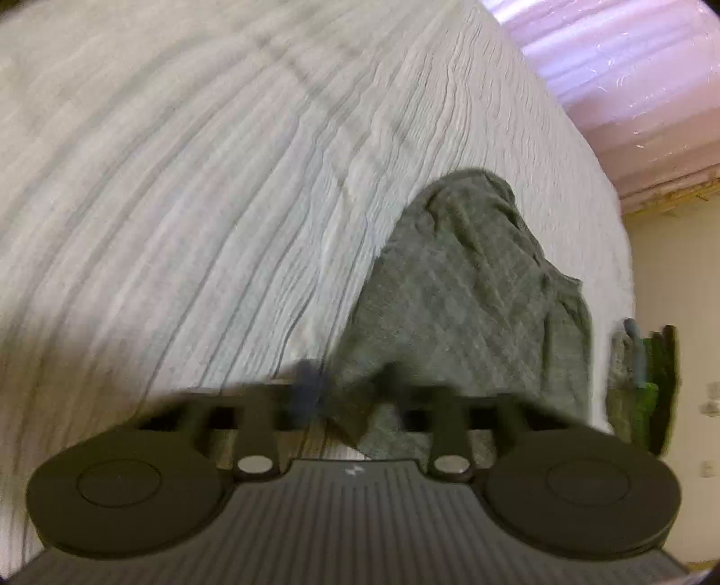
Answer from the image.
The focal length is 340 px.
Point to the striped white bedspread, then give the depth in m. Write None for anything that's not in the picture.
x=179, y=180, 0.128 m
